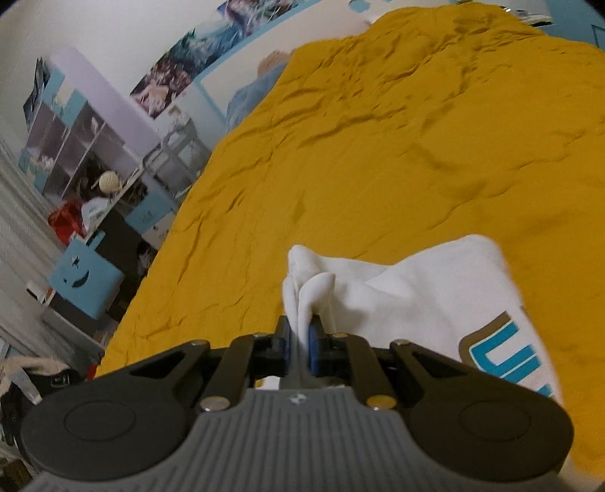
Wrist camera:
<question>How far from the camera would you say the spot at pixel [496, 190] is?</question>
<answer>285mm.</answer>
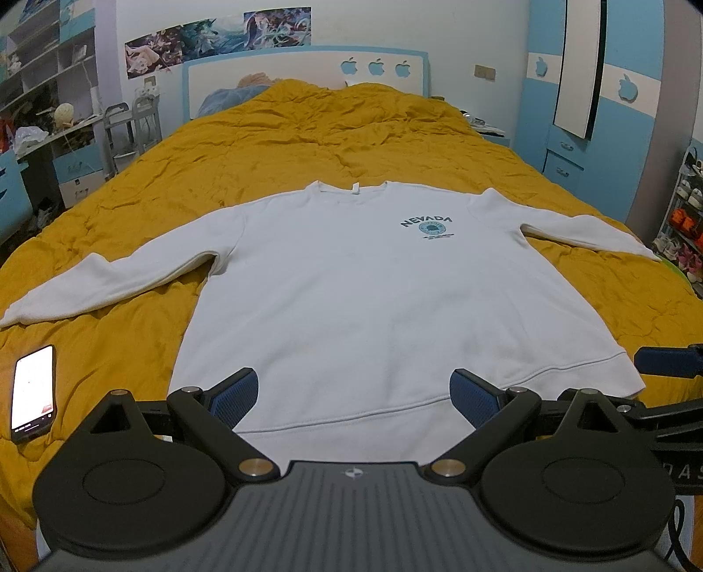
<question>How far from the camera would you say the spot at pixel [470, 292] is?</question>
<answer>379mm.</answer>
